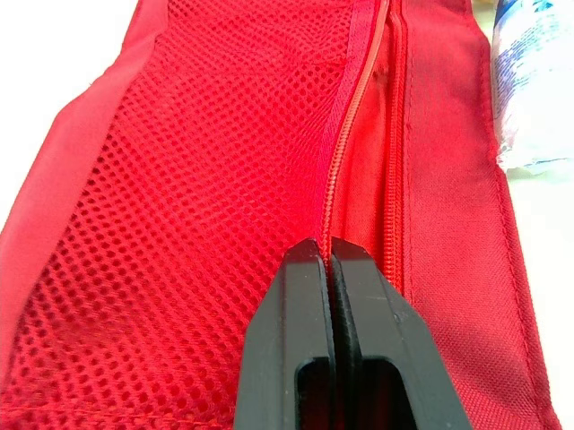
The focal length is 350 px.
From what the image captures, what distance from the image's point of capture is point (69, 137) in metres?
0.138

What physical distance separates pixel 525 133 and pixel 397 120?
41mm

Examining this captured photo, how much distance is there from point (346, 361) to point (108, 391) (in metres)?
0.071

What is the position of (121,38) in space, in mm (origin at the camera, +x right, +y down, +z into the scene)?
(-94, -100, 194)

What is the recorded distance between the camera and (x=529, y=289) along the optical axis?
0.326 ft

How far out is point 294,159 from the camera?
0.122 m

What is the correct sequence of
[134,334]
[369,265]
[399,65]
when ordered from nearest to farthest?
[369,265], [134,334], [399,65]

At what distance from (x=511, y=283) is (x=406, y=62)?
0.089 metres

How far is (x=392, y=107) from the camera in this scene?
126mm

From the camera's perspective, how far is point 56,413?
92mm

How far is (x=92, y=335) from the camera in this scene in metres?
0.102

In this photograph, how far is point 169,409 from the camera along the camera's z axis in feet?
0.289

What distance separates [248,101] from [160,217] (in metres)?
0.057

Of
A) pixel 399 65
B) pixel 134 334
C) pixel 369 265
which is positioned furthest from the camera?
pixel 399 65

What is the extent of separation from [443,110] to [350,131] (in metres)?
0.041

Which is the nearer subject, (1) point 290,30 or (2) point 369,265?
(2) point 369,265

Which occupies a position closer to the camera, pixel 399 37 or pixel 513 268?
pixel 513 268

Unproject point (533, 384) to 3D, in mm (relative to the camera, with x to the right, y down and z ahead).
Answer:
(60, 41, 86)

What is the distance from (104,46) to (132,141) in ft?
0.316

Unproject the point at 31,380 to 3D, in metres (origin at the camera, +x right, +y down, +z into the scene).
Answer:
(-0.072, 0.046, 0.097)

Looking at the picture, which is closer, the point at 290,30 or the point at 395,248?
the point at 395,248

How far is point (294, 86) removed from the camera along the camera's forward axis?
5.44 inches

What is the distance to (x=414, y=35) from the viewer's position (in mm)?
142
